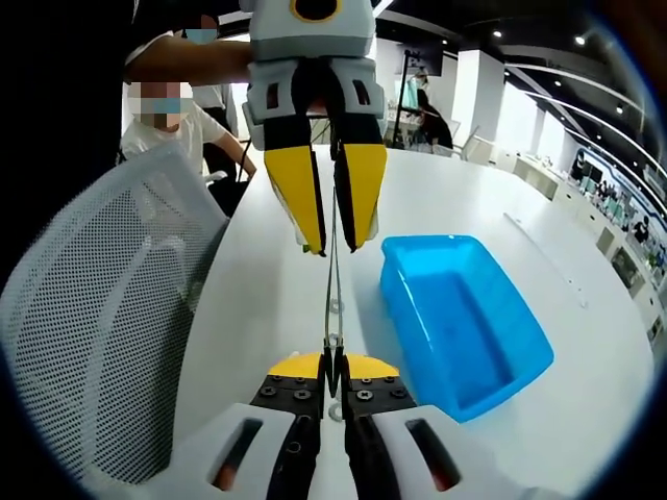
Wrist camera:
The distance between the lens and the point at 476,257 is 0.210 m.
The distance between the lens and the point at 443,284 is 0.227 m.
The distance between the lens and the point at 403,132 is 2.023 m.
